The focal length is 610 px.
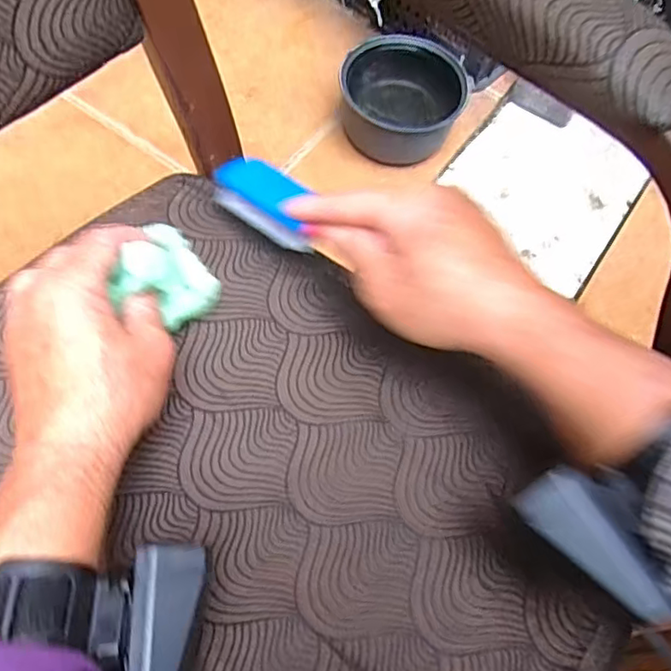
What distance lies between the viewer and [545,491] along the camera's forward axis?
0.870ft

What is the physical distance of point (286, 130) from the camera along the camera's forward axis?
3.341ft

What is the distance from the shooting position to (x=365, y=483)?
14.08 inches

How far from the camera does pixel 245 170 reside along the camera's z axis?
0.386m

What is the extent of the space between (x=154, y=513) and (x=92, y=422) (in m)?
0.101

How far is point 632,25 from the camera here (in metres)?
0.246

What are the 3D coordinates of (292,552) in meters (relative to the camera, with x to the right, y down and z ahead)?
(-0.024, 0.121, 0.342)

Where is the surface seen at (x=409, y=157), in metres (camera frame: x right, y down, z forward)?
(0.118, -0.284, 0.979)

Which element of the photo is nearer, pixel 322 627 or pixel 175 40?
pixel 322 627

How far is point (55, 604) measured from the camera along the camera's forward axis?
0.749 feet

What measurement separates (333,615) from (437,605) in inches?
2.24

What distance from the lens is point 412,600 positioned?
1.091 feet

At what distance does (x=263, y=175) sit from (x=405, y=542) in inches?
9.35

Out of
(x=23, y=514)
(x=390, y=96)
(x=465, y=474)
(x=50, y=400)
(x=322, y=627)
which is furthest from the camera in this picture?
(x=390, y=96)

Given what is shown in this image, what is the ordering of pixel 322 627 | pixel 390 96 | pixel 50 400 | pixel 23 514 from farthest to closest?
pixel 390 96, pixel 322 627, pixel 50 400, pixel 23 514

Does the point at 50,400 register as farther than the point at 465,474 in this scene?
No

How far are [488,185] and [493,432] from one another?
71.7cm

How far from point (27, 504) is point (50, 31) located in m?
0.235

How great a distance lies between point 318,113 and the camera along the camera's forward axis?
3.392 feet

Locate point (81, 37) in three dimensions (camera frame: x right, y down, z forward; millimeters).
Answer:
(-135, -159, 327)

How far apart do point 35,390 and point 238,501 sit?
133mm

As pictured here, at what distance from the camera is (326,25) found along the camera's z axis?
1092 millimetres
